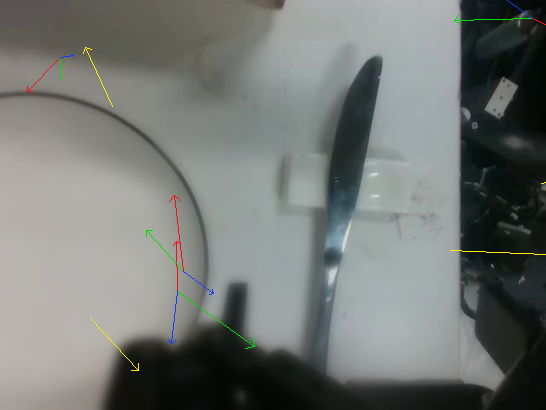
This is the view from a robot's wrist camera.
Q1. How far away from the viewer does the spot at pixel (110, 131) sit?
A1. approximately 11.7in

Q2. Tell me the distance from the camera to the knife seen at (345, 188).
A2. approximately 11.7in

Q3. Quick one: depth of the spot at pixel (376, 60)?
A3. approximately 11.6in

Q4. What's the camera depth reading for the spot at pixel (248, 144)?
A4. approximately 12.1in

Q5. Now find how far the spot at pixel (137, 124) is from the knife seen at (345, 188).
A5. approximately 5.0in

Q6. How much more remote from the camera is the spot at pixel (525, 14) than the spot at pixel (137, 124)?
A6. approximately 11.6in

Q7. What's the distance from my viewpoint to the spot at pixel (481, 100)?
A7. approximately 22.6in

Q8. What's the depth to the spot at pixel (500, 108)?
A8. approximately 22.2in

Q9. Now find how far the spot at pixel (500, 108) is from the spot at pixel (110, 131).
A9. approximately 17.1in

